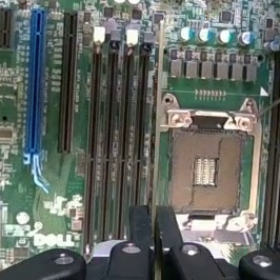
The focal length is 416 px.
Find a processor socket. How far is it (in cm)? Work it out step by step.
Position in the image: (204, 171)
Opposite edges: (205, 210), (208, 132)
Size in pixels = sqrt((208 - 205)^2 + (210 - 132)^2) = 78 px
Real size: about 5.3 cm
Distance from the camera = focal length * real size / size in pixels = 416 * 5.3 / 78 = 28.3 cm
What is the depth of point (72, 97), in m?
0.264
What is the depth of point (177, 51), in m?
0.275
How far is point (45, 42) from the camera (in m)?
0.263
